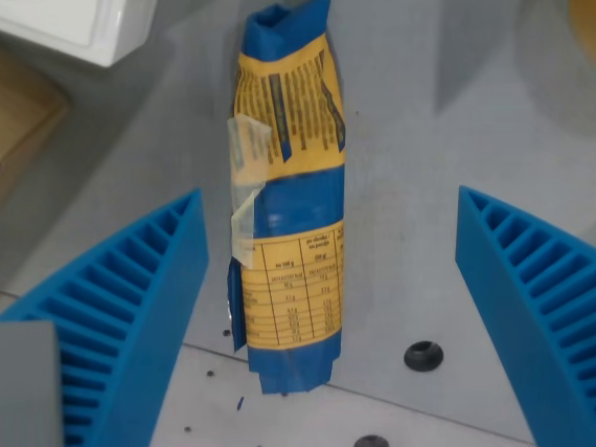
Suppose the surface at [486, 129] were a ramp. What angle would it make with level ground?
0°.
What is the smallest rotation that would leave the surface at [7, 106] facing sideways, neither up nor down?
2°.
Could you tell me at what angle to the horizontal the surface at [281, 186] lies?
12°.
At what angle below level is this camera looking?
62°.
